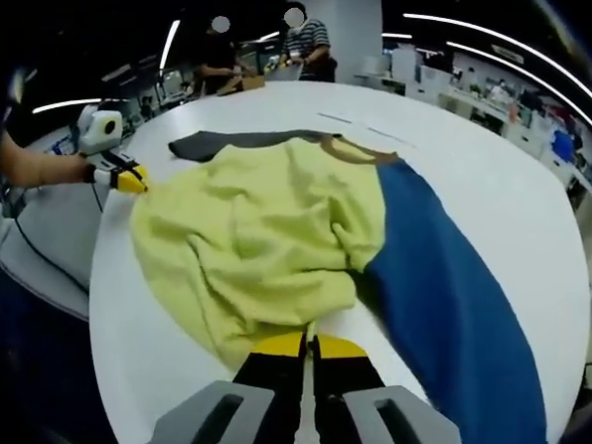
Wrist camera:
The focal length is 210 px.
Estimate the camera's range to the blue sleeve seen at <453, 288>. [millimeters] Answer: about 129mm
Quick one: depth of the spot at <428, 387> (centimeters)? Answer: about 8.3cm
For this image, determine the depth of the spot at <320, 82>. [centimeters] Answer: about 107.6cm
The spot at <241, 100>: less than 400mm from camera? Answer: no
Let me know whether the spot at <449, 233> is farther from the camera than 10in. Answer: no
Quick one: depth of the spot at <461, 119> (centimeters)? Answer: about 54.4cm
